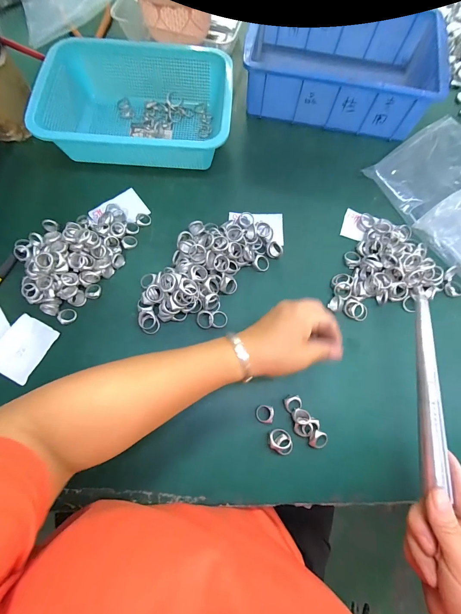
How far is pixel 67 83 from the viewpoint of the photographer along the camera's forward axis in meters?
0.424

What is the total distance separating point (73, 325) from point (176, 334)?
13.2 centimetres

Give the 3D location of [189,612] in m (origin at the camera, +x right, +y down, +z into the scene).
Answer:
(-0.024, 0.182, 0.168)

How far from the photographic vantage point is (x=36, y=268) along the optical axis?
343mm

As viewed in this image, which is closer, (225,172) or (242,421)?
(242,421)

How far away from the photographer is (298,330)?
272mm

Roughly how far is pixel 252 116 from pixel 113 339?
0.428 m

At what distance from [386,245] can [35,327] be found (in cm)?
47.9

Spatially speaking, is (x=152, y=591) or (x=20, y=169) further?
(x=20, y=169)

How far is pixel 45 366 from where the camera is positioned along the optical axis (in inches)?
13.64

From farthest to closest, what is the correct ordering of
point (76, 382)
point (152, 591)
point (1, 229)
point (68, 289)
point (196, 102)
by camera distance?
1. point (196, 102)
2. point (1, 229)
3. point (68, 289)
4. point (76, 382)
5. point (152, 591)

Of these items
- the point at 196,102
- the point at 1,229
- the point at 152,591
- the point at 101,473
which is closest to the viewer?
the point at 152,591

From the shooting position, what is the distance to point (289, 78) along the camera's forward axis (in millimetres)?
417

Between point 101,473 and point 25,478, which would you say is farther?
point 101,473

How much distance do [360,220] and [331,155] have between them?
13.4cm

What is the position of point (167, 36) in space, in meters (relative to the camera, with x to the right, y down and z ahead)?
(-0.107, -0.461, 0.480)

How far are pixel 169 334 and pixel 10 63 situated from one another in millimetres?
431

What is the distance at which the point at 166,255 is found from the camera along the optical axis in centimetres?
39.5

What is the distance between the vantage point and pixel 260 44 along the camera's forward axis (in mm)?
519

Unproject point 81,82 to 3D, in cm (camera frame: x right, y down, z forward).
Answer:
(-23.7, -35.7, 44.9)

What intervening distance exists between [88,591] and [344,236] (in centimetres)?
44.3

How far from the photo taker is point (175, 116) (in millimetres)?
464

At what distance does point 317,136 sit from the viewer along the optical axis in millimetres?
479
